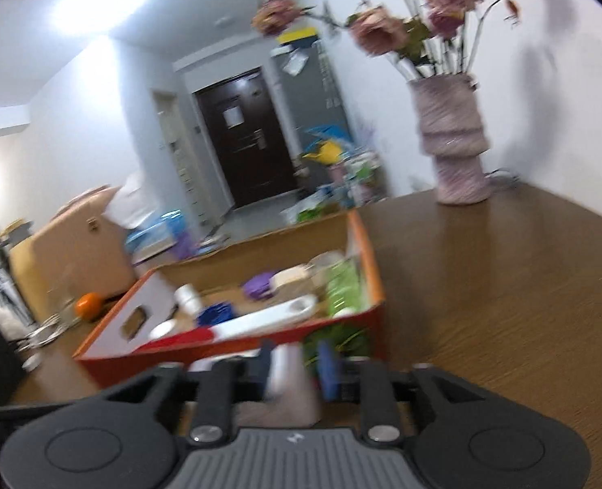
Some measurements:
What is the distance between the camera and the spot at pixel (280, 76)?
266.5 centimeters

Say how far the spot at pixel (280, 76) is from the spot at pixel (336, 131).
85.8 centimeters

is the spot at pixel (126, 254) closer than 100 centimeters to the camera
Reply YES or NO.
YES

